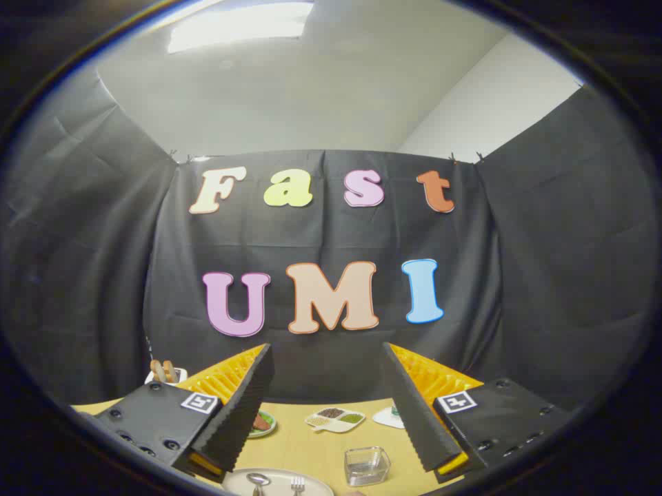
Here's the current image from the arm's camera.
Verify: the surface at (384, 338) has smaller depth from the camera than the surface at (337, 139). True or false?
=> True.
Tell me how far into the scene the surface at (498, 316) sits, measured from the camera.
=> About 79.2 centimeters.
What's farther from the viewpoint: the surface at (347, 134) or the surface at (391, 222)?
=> The surface at (347, 134).
